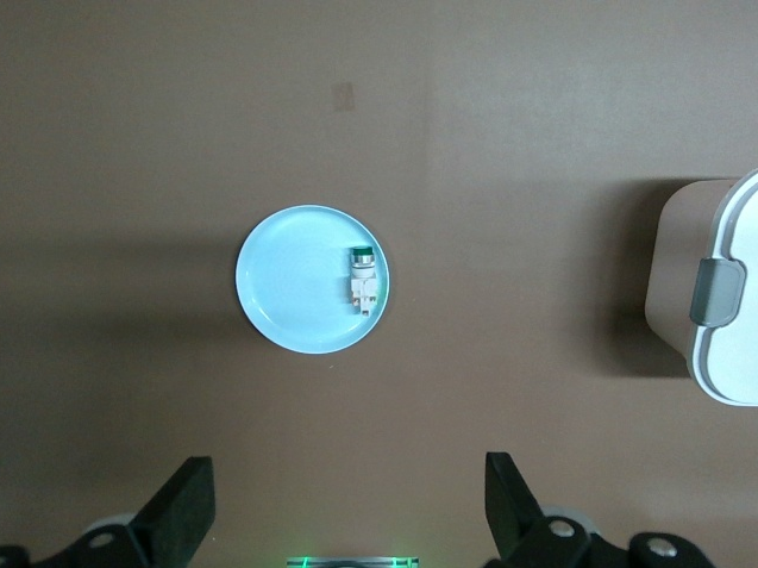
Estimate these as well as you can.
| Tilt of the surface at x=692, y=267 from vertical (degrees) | 17 deg |
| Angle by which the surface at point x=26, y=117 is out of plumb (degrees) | 90 deg |
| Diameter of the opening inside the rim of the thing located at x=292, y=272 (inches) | 6.9 in |
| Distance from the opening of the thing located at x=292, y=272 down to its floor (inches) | 0.5 in |
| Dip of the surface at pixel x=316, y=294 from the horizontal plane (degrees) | 1 deg |
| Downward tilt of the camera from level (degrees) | 76 deg |
